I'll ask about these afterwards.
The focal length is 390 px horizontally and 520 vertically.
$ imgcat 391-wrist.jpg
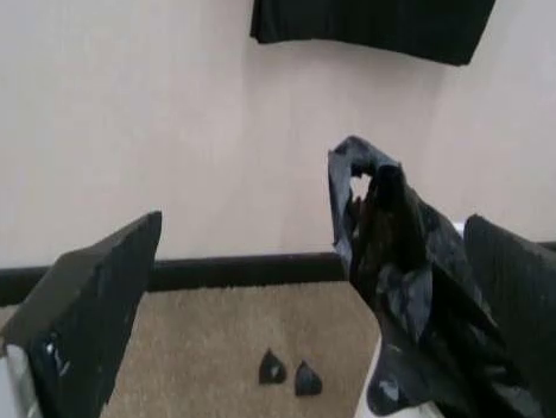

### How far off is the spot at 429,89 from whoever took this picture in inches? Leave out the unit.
23.7

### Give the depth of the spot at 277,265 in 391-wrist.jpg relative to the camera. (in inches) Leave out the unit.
27.7

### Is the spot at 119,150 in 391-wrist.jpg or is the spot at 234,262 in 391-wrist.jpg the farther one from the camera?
spot at 234,262 in 391-wrist.jpg

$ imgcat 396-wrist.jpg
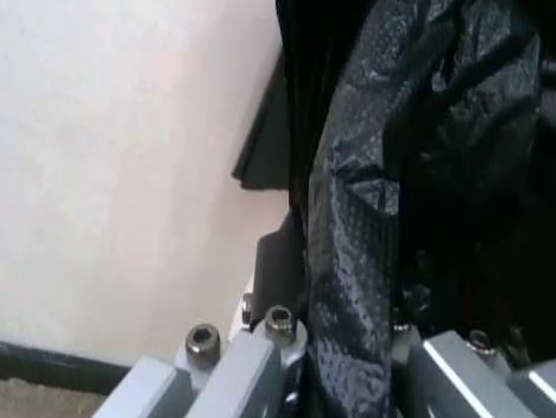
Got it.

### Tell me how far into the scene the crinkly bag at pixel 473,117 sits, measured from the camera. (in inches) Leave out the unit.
4.5

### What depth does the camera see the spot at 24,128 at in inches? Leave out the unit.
13.1

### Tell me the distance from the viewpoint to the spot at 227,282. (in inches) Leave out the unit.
18.1

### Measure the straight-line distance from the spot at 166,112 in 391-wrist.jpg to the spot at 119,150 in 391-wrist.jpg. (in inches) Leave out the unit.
3.1

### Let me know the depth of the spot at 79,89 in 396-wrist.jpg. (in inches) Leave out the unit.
12.7

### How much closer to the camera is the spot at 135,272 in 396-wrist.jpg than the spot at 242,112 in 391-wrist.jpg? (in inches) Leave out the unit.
4.5

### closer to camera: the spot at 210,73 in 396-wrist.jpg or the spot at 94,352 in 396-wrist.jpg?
spot at 210,73 in 396-wrist.jpg

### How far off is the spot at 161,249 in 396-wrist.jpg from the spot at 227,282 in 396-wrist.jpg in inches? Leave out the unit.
3.3

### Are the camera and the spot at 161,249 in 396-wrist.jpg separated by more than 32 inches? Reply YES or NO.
NO

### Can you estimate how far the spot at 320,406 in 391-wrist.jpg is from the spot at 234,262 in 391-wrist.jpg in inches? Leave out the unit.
9.1

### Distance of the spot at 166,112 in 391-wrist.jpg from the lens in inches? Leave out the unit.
20.4

